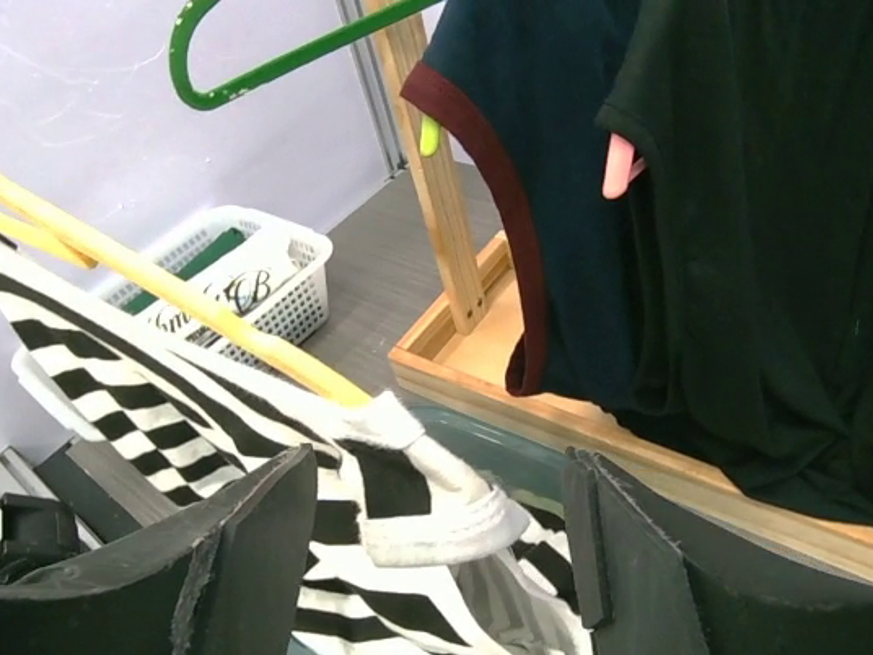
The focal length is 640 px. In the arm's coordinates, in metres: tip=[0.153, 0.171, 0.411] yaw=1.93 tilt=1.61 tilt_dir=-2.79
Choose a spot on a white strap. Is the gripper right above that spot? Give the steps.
White strap: pixel (437, 536)
Spot straight below the gripper: (440, 467)
Offset right in the image: about -0.003 m
Offset up in the image: about -0.011 m
Image right, in the arm's axes = (cos(yaw), sin(yaw)) = (cos(1.93), sin(1.93)) = (-0.352, 0.936)
Image up, in the arm's axes = (-sin(yaw), cos(yaw)) = (-0.936, -0.352)
Move = offset right * image right + offset up * image up = -0.003 * (-0.352, 0.936) + (-0.011) * (-0.936, -0.352) = (0.011, 0.001) m
Target = tip + move = (0.153, 0.171) + (0.011, 0.001) = (0.164, 0.172) m
Length of the move = sqrt(0.011^2 + 0.001^2) = 0.011 m
Lined up (within 0.02 m)? 0.011 < 0.02, so yes
